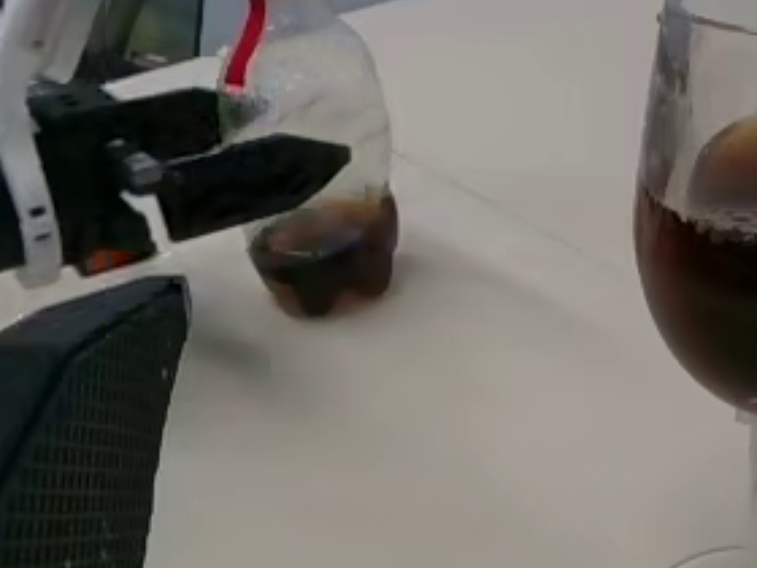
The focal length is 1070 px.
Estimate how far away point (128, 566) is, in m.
0.083
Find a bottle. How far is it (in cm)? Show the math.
Location: (298, 71)
Endpoints: (231, 140), (385, 108)
Span in pixels = √((385 − 231)² + (140 − 108)²) = 157 px
Real span ≈ 6.2 cm
Depth = focal length × real span ÷ span in pixels = 1070 × 6.2 ÷ 157 = 42.3 cm
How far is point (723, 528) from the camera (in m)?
0.313
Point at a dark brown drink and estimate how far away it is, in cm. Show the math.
Location: (323, 261)
Endpoints: (260, 274), (396, 240)
Span in pixels = √((396 − 260)² + (274 − 240)²) = 140 px
Real span ≈ 5.7 cm
Depth = focal length × real span ÷ span in pixels = 1070 × 5.7 ÷ 140 = 43.6 cm
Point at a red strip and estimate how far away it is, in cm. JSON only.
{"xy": [244, 52], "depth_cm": 40.4}
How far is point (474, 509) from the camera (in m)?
0.332
